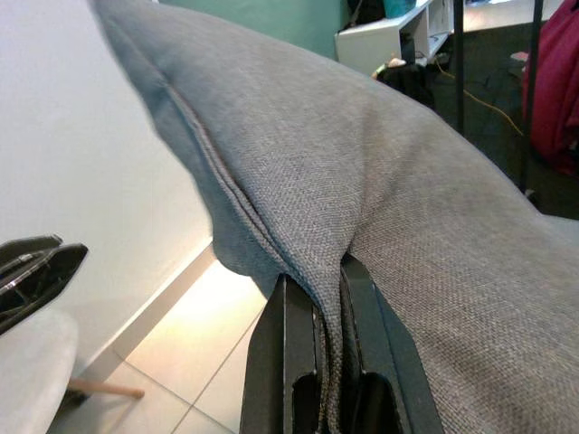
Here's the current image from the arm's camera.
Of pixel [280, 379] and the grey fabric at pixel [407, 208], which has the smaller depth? pixel [280, 379]
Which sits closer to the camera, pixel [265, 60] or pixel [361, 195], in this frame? pixel [361, 195]
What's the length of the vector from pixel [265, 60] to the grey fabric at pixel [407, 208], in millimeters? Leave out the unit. 89
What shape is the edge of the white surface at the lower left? Rounded, like a curve.
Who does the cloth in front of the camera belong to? Can't tell from the photo.
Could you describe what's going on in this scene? A dark gripper is pinching a piece of grey woven fabric, which spreads across much of the view. Behind it are a pale wall, light floor tiles and a rounded white surface at the lower left. Farther back there is a green wall, a white piece of furniture, a dark floor area and something deep red at the right.
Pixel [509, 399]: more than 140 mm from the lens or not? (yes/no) no
